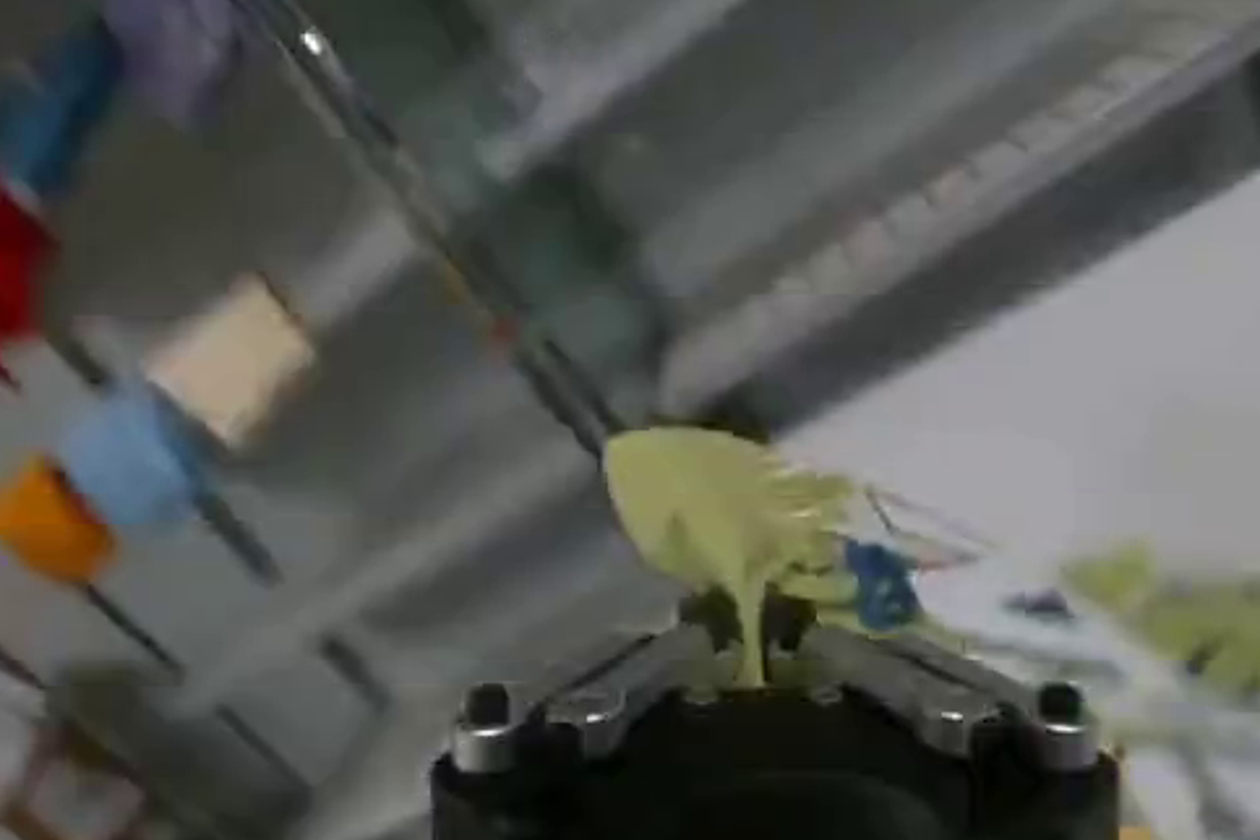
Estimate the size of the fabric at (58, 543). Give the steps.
True size ≈ 18.8 cm
Edge pixels: (7, 481), (89, 580)
Size in the image = √((89 - 7)² + (580 - 481)²) = 129 px
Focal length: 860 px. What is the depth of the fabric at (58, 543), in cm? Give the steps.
Distance from the camera = focal length · true size / size in the image = 860 · 18.8 / 129 = 125.3 cm
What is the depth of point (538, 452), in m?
1.241
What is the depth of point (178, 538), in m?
1.703
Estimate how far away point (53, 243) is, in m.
1.147
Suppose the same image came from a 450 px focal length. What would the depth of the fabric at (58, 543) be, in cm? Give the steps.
Distance from the camera = focal length · true size / size in the image = 450 · 18.8 / 129 = 65.6 cm
